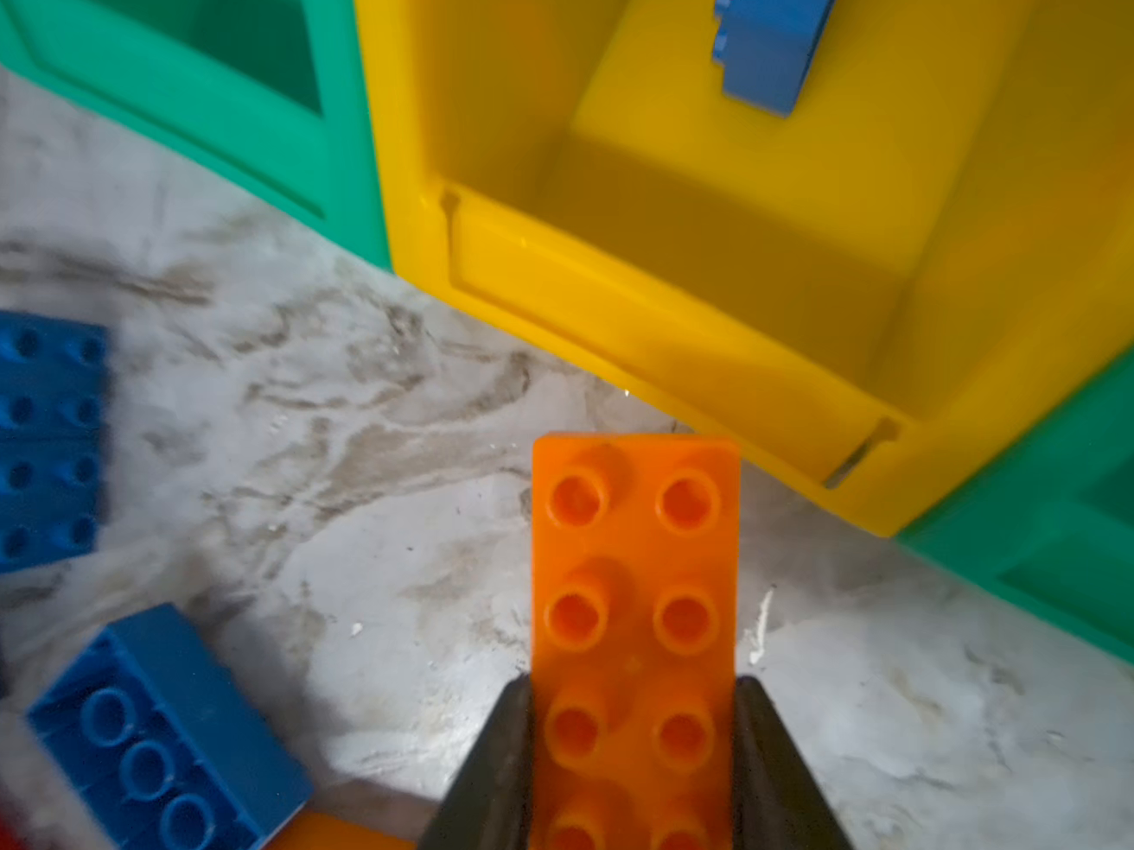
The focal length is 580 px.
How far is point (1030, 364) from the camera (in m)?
0.084
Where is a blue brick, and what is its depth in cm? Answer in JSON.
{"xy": [175, 764], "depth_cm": 14.4}
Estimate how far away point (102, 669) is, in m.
0.150
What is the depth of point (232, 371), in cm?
17.0
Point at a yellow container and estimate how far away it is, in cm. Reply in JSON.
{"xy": [856, 278], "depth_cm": 15.3}
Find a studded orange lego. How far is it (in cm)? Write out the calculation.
Position in the image: (631, 497)
Opposite edges: (531, 657), (733, 662)
Apparent size = √((733 − 531)² + (662 − 657)²) = 202 px
Physical size ≈ 2.9 cm
Depth = focal length × physical size / apparent size = 580 × 2.9 / 202 = 8.3 cm
